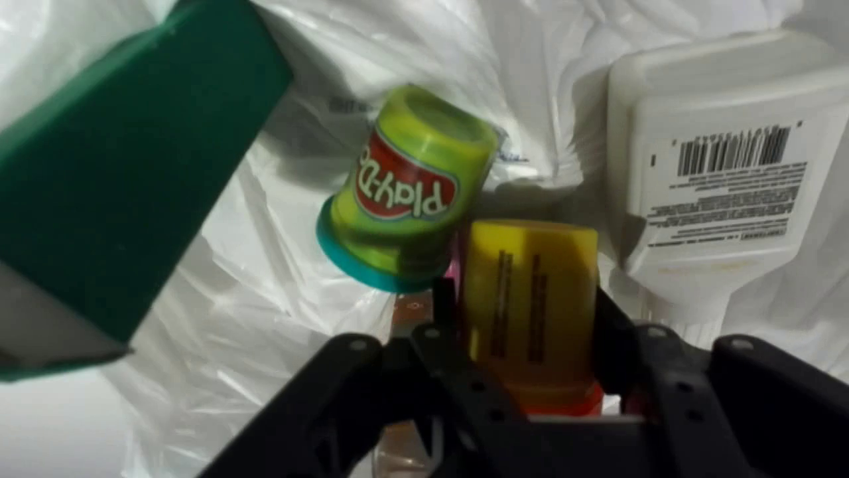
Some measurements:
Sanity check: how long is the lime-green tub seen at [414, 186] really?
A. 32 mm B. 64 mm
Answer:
B.
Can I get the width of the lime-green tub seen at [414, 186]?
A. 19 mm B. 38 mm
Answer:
B.
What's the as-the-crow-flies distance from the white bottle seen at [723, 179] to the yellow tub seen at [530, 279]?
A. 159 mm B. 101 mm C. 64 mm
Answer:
C.
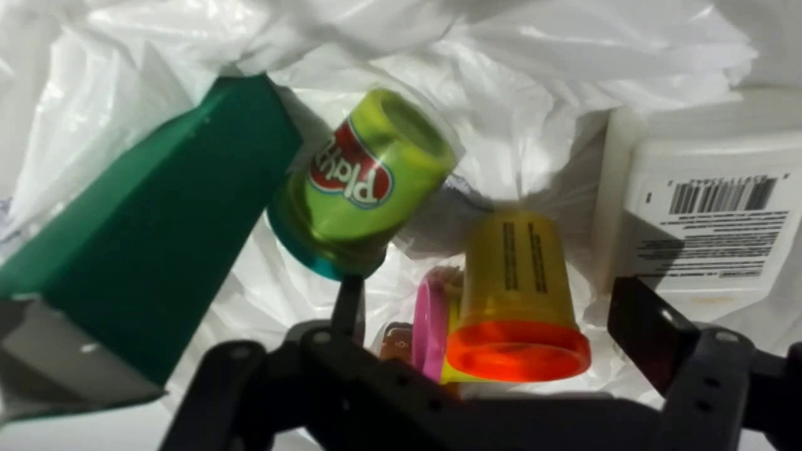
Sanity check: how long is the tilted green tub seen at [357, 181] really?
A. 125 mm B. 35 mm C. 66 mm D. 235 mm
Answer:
C.
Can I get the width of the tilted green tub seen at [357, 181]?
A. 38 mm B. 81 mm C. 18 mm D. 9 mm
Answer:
A.
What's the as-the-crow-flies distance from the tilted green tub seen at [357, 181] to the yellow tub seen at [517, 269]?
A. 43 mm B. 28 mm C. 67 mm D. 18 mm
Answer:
C.
